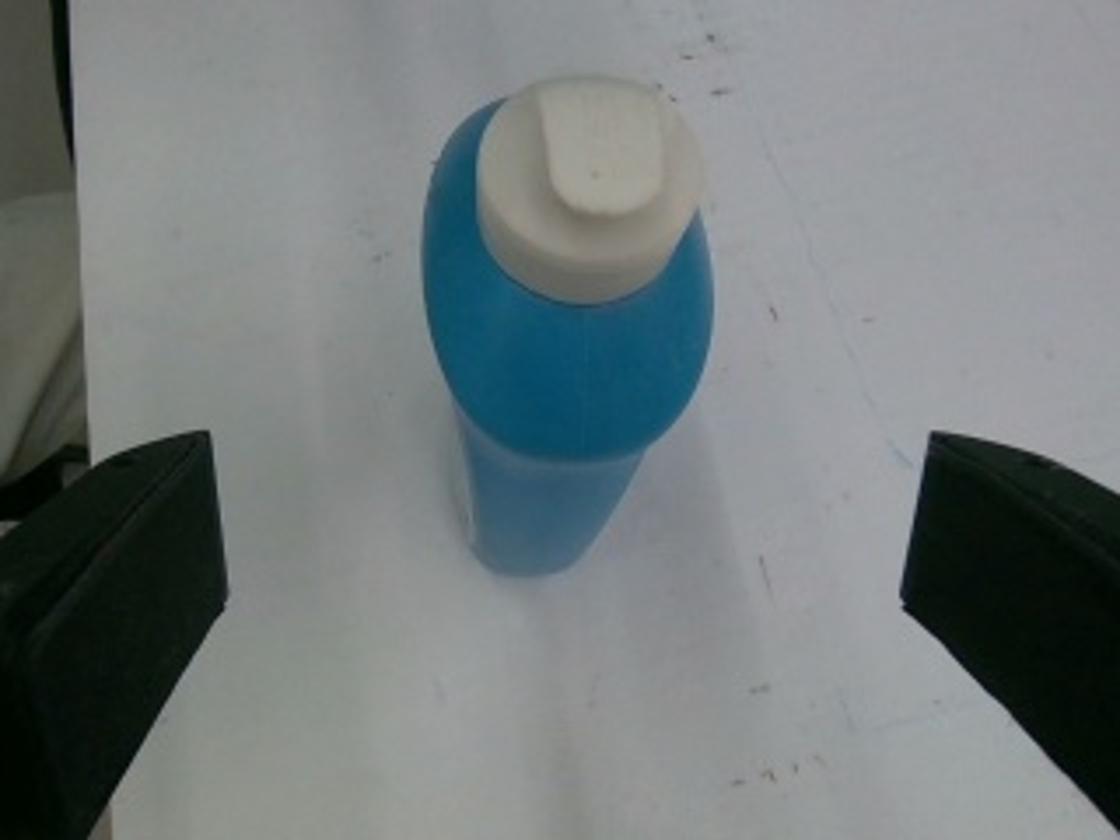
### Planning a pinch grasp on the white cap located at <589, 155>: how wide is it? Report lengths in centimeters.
3.1 cm wide.

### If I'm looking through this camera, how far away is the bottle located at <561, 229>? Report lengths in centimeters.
Somewhere near 10.1 cm.

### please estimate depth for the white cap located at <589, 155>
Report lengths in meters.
Close to 0.098 m.

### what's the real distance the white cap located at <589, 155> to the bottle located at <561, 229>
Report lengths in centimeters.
It comes to 1.0 cm.

